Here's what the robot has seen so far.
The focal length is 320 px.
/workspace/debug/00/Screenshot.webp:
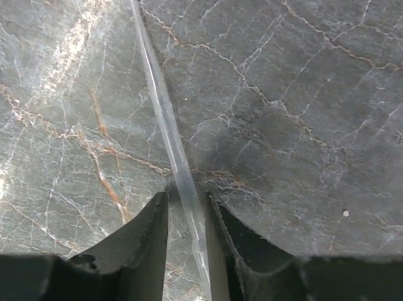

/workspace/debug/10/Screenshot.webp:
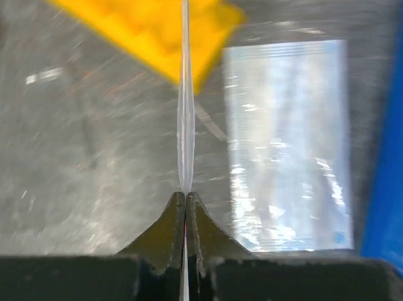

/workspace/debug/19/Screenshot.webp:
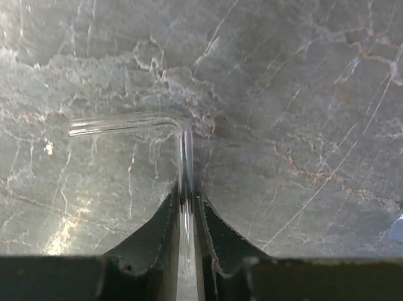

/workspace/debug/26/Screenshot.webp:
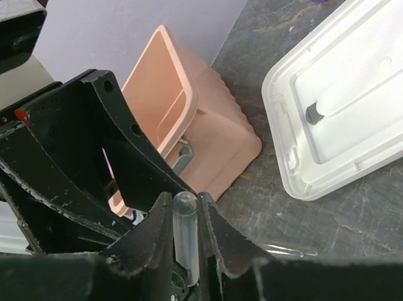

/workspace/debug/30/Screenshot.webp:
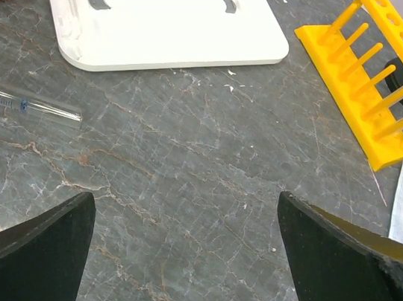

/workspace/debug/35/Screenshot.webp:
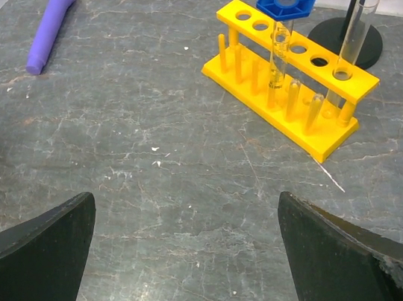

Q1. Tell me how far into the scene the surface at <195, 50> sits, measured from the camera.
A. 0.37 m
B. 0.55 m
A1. B. 0.55 m

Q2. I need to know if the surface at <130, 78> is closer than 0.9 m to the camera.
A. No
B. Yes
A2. B. Yes

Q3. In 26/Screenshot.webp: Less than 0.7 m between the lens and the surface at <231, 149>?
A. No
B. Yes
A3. B. Yes

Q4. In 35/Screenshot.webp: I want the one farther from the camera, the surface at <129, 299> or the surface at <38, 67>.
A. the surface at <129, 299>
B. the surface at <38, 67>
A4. B. the surface at <38, 67>

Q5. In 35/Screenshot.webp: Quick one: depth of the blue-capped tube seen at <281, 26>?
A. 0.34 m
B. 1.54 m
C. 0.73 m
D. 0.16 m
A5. A. 0.34 m

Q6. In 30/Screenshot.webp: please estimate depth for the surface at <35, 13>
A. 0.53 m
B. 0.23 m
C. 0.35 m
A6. C. 0.35 m

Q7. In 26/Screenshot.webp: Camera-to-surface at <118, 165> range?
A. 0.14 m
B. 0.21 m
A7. B. 0.21 m

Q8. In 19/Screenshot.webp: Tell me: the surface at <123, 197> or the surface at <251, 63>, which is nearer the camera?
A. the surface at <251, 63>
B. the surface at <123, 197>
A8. A. the surface at <251, 63>

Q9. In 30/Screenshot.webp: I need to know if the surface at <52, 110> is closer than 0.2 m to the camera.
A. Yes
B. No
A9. B. No

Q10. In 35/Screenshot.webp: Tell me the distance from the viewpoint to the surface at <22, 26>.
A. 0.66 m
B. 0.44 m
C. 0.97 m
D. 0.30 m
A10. A. 0.66 m

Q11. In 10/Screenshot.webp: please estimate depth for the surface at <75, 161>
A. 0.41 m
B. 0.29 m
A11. B. 0.29 m

